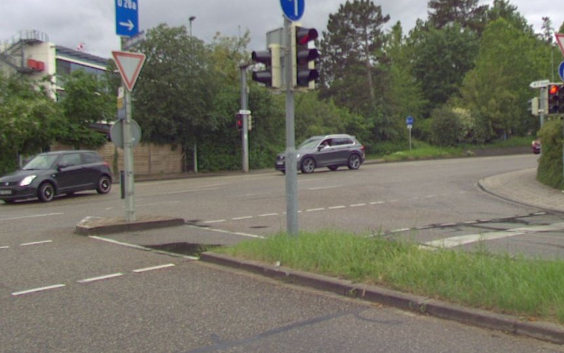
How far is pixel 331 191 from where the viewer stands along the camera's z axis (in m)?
22.2

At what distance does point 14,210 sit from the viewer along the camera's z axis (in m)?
20.9

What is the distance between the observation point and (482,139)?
166ft

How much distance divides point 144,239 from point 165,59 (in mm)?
25547

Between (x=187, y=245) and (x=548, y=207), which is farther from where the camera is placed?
(x=548, y=207)

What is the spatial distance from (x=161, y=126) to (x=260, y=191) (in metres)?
14.7

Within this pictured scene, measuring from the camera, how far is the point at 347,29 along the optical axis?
56.6 meters

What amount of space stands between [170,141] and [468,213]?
24823mm

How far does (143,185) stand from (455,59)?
5028 centimetres

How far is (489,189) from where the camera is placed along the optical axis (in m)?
20.1

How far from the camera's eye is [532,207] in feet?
54.1

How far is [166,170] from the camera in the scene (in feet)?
125

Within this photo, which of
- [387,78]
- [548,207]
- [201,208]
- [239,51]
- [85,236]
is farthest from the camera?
[387,78]

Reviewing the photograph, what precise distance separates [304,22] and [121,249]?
4.76m

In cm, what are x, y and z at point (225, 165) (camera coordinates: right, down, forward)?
(-324, -65, 3955)

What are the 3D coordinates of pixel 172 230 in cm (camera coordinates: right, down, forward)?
(-211, 102, 1337)

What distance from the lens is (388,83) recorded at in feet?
228

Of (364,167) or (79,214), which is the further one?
(364,167)

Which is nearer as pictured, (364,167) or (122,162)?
(364,167)

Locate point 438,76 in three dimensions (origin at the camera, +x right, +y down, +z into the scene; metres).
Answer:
(18.43, -11.41, 75.09)

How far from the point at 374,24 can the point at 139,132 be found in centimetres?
2814

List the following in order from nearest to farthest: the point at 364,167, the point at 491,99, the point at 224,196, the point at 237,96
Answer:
the point at 224,196
the point at 364,167
the point at 237,96
the point at 491,99

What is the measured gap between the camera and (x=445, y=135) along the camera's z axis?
48.9 m
